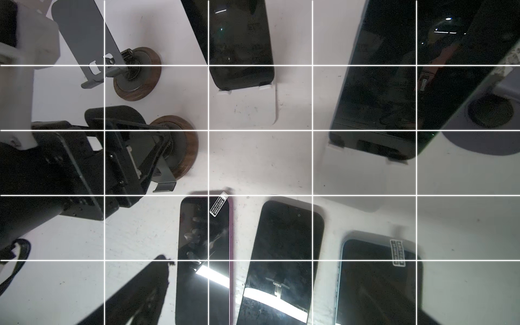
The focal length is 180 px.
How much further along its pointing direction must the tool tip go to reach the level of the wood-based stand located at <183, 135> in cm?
Still 18.0 cm.
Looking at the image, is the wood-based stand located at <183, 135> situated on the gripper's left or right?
Left, judging by the image.
